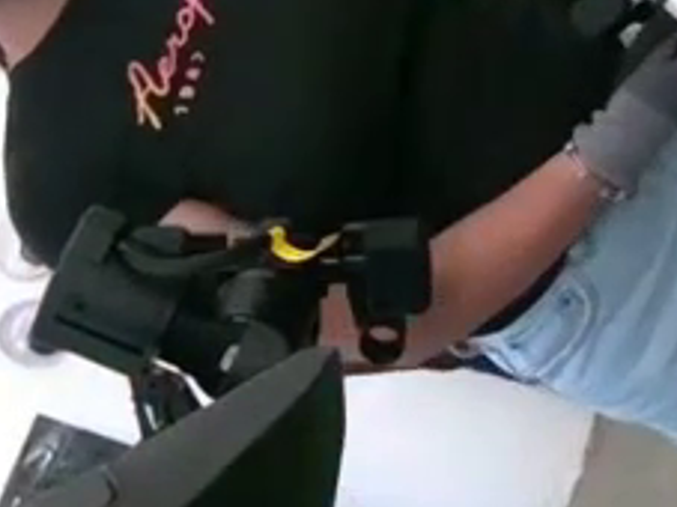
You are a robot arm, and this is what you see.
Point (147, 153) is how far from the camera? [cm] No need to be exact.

60 cm

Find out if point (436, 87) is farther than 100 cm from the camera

No

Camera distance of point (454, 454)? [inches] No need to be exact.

83 in

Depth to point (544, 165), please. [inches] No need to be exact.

23 in

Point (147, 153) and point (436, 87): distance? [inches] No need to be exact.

7 in

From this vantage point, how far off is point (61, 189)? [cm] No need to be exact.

62 cm

